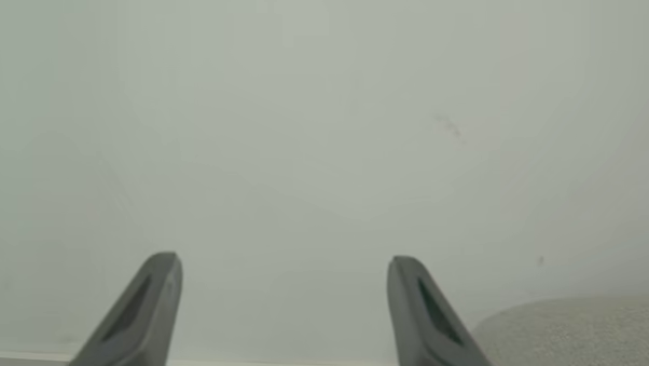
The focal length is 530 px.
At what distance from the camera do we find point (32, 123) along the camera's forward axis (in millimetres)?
671

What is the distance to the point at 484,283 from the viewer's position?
71.0 cm

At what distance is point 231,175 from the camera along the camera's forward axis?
679mm

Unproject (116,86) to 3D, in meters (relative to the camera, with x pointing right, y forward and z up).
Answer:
(-0.256, 0.650, 0.118)

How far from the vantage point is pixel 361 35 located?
2.022 ft

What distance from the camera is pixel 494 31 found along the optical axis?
1.991 feet

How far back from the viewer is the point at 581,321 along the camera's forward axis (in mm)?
413

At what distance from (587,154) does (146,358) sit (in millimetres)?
658

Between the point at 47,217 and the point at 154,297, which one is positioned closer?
the point at 154,297

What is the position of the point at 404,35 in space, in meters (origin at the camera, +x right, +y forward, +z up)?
(0.087, 0.614, 0.163)

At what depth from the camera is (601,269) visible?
693 mm

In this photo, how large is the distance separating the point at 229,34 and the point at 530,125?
365 millimetres

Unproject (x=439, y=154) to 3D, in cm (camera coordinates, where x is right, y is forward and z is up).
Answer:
(13.7, 65.5, 3.3)

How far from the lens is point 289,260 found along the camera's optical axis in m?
0.715

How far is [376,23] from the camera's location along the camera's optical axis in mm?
611

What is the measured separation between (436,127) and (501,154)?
0.086m

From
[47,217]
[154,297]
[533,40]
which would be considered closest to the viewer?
[154,297]

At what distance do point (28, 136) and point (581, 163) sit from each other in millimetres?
693

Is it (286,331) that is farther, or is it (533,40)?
(286,331)

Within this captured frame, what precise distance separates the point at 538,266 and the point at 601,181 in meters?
0.128

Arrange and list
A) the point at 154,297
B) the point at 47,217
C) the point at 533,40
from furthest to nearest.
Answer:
the point at 47,217 → the point at 533,40 → the point at 154,297

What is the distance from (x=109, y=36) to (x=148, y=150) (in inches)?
5.58
